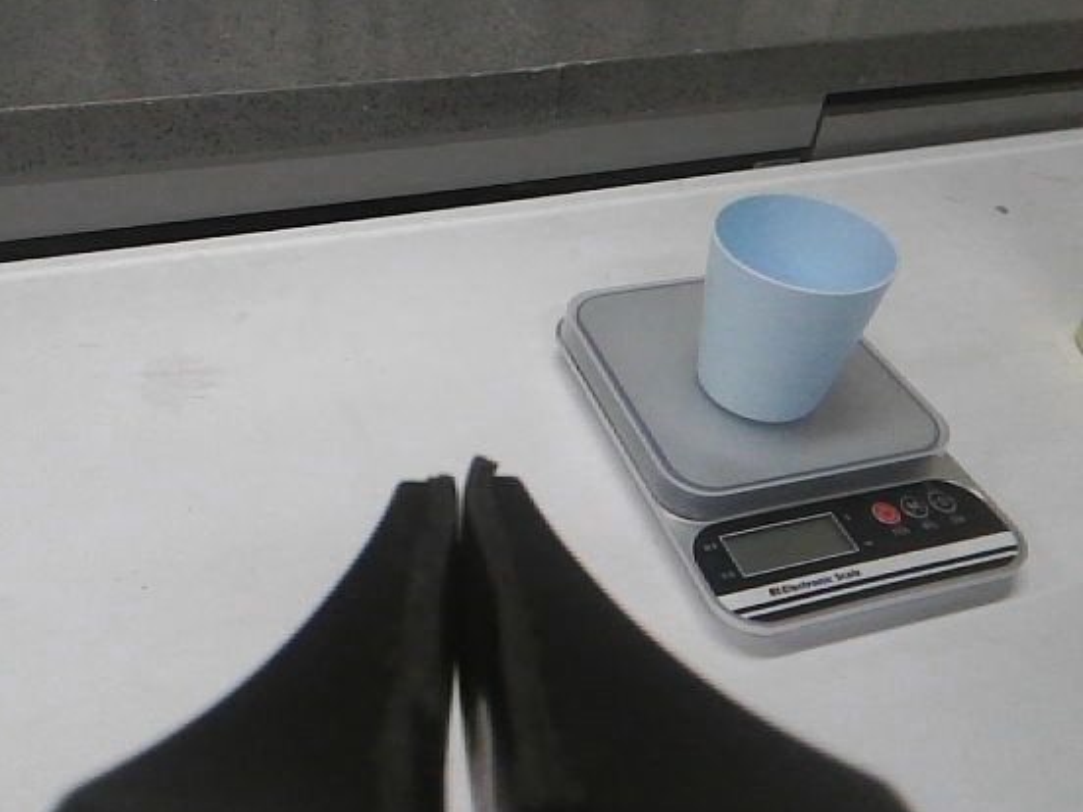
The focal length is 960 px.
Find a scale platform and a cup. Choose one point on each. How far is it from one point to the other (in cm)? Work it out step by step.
Scale platform: at (832, 514), depth ≈ 41.5 cm
Cup: at (801, 269), depth ≈ 44.2 cm
Gap across the image ≈ 10.7 cm
Depth gap = 44.2 - 41.5 = 2.7 cm
Total distance = √(gap across the image² + depth gap²) = √(10.7² + 2.7²) = 11.0 cm
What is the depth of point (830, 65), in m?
0.666
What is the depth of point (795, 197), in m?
0.432
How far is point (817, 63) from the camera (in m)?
0.661
